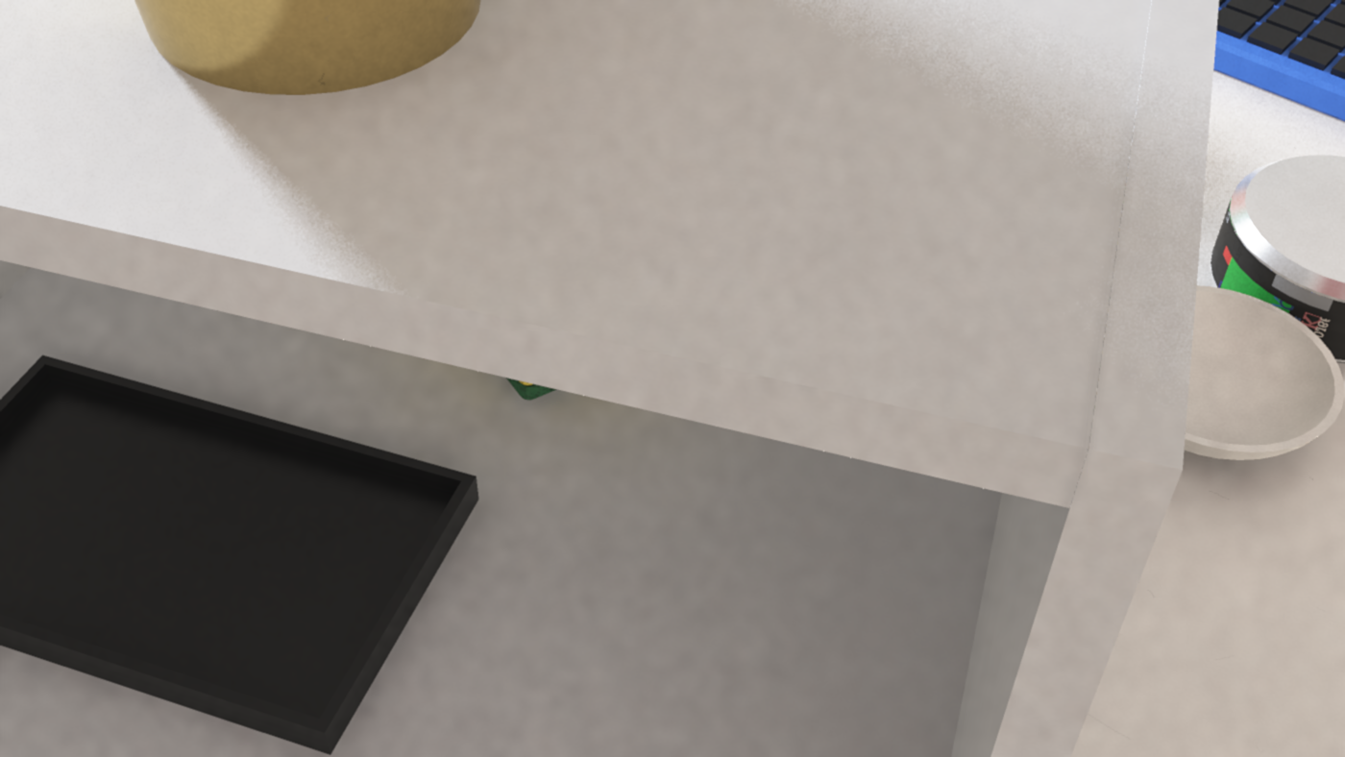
> delta depth the point at (133, 628) vs the point at (1005, 30)?
A: 10.3 inches
B: 17.7 inches
C: 6.0 inches
D: 3.5 inches
C: 6.0 inches
> What depth does the camera see the point at (266, 467) at?
A: 53.2 inches
B: 18.2 inches
C: 26.0 inches
D: 37.2 inches
B: 18.2 inches
> Which is the far one, the tray near (211, 549) or the point at (1049, 266)?
A: the point at (1049, 266)
B: the tray near (211, 549)
B: the tray near (211, 549)
> Which is closer: the point at (50, 682), the point at (680, 230)?
A: the point at (680, 230)
B: the point at (50, 682)
A: the point at (680, 230)
> the camera and the point at (388, 747) less than 6 inches apart?
A: Yes
B: No
B: No
> need distance the point at (133, 628) to the tray near (211, 549)
A: 3.9 inches
B: 2.3 inches
C: 0.7 inches
D: 1.3 inches
D: 1.3 inches
